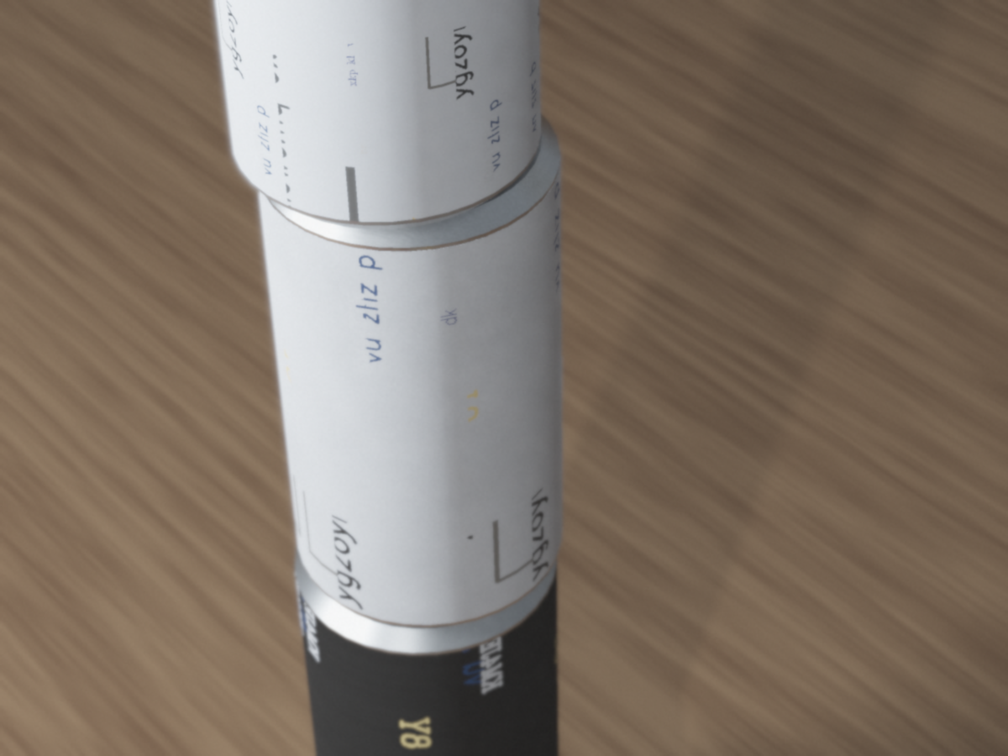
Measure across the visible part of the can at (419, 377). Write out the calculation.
Physical size ≈ 6.4 cm
Endpoints: (282, 393), (561, 362)
Apparent size = √((561 - 282)² + (393 - 362)²) = 281 px
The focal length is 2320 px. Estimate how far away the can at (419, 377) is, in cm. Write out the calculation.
Distance = focal length × physical size / apparent size = 2320 × 6.4 / 281 = 52.8 cm
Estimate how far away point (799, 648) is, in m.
0.81
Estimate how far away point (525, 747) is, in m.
0.60
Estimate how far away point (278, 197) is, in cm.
47.6
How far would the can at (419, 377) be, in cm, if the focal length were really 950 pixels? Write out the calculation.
Distance = focal length × physical size / apparent size = 950 × 6.4 / 281 = 21.6 cm
